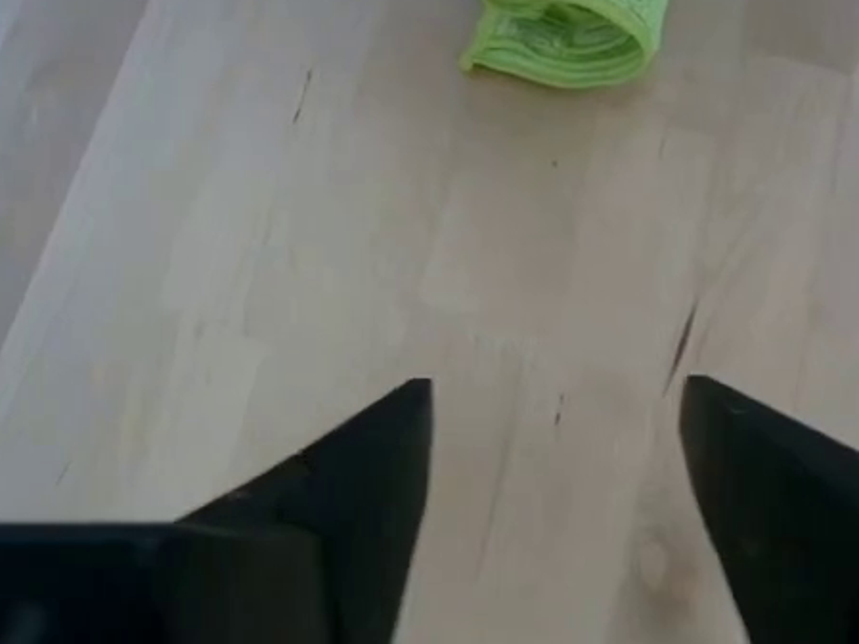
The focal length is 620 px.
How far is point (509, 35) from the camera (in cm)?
22.7
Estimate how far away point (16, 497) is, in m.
0.197
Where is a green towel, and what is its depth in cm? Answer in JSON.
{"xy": [571, 35], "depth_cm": 22.6}
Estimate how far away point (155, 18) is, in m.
0.237
